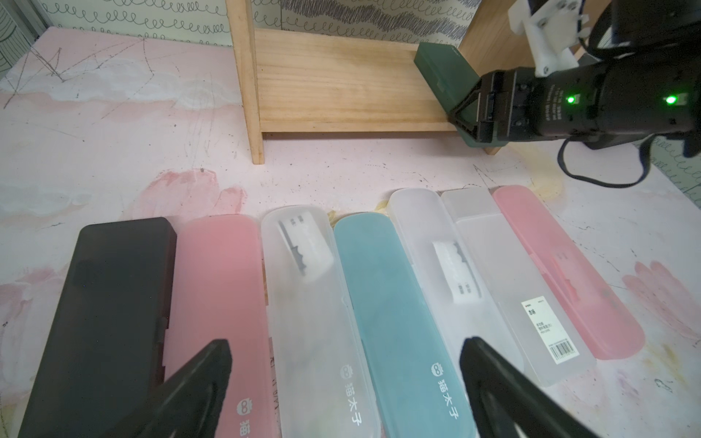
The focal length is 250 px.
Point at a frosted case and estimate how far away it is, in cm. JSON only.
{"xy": [325, 387], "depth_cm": 19.7}
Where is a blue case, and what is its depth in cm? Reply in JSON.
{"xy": [420, 390], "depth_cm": 21.0}
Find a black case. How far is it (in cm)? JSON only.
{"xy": [100, 368], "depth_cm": 17.5}
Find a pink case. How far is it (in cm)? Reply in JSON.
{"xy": [609, 329], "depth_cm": 27.7}
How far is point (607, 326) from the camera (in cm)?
27.9
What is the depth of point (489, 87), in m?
0.26
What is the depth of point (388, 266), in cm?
26.9
